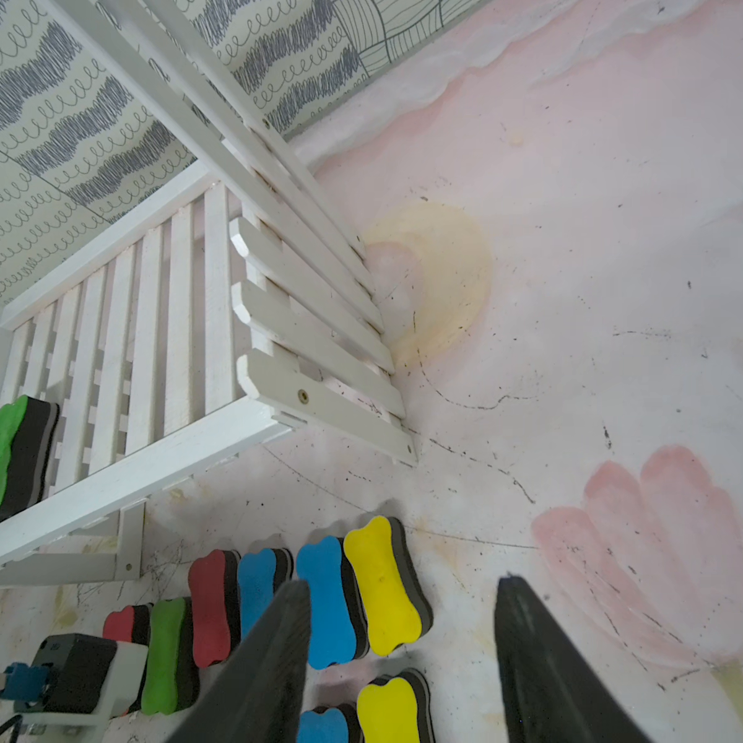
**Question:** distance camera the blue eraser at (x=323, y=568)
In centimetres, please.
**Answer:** 28.5 centimetres.

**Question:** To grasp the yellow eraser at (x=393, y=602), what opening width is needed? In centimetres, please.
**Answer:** 3.6 centimetres.

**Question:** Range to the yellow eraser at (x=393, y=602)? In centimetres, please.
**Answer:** 25.6 centimetres.

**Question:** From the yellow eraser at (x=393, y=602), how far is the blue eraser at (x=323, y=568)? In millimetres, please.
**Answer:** 57 millimetres.

